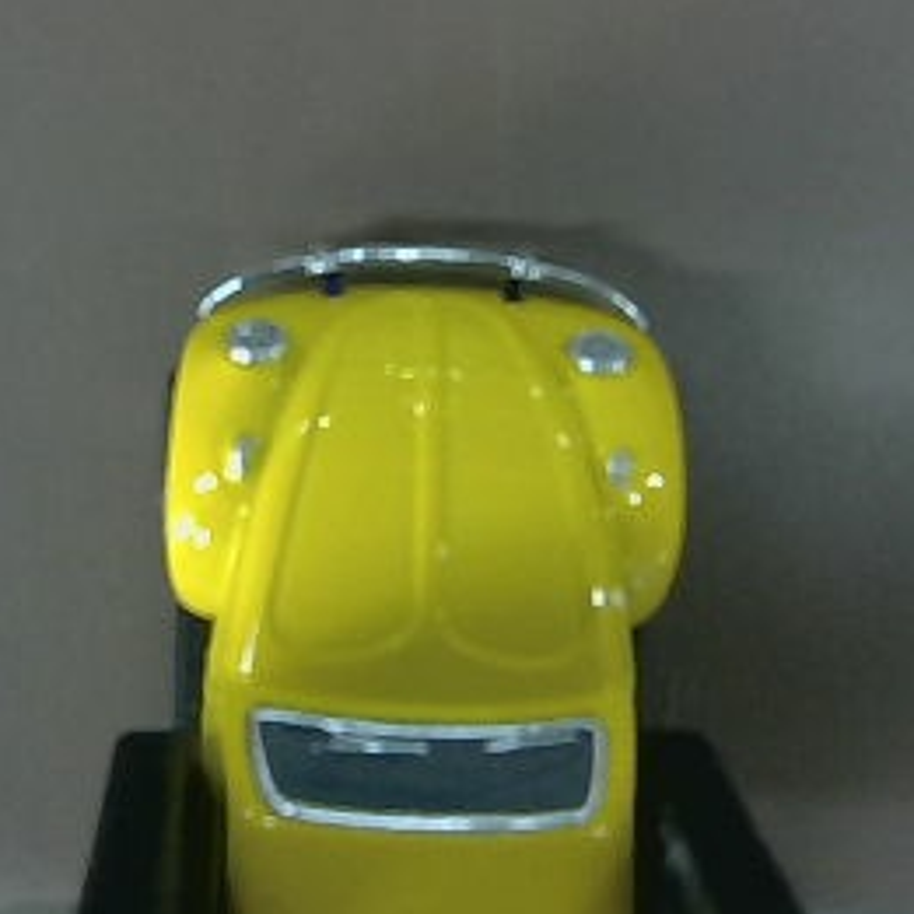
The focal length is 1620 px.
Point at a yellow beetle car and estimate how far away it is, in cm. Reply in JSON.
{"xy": [425, 478], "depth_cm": 13.7}
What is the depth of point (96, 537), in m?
0.171
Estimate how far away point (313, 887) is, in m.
0.128
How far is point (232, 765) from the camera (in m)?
0.131
